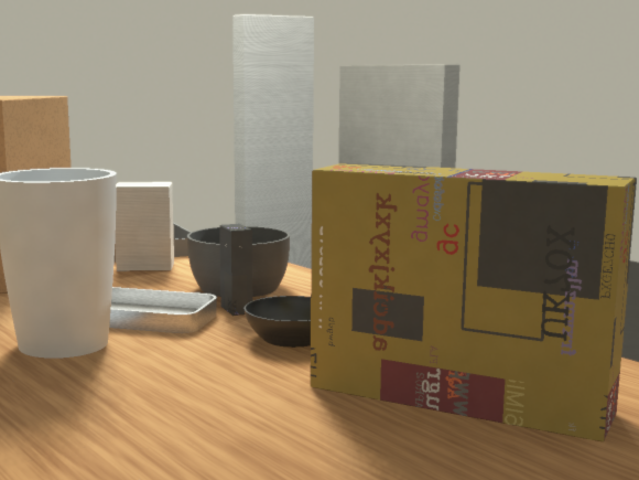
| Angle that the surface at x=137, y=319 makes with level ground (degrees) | 90 |
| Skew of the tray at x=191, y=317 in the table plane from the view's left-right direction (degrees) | 13 |
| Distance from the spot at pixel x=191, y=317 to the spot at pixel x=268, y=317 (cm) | 6.7 |
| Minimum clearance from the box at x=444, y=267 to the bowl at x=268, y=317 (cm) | 4.0 |
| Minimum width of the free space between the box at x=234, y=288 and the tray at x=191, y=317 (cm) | 1.1 |
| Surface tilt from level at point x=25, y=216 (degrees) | 86 |
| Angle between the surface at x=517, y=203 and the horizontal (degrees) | 90 |
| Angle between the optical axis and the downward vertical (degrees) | 79 |
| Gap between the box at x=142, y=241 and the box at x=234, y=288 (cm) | 16.8 |
